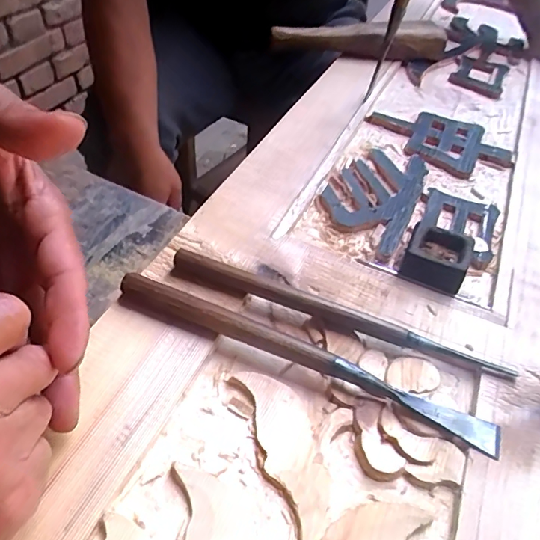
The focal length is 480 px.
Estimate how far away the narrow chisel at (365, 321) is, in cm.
33.2
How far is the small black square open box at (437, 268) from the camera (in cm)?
37.5
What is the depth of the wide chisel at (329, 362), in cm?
30.1
